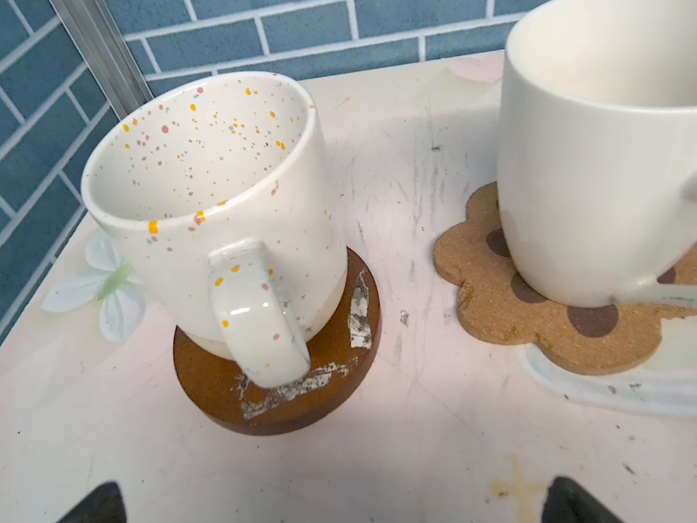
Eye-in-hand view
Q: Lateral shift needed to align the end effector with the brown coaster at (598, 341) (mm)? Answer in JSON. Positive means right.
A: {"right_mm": 114}
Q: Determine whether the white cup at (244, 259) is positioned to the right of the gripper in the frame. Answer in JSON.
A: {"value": false}
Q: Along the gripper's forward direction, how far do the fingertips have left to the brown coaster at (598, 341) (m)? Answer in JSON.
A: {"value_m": 0.083}
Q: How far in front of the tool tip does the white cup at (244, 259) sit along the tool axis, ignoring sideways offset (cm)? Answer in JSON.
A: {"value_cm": 4.6}
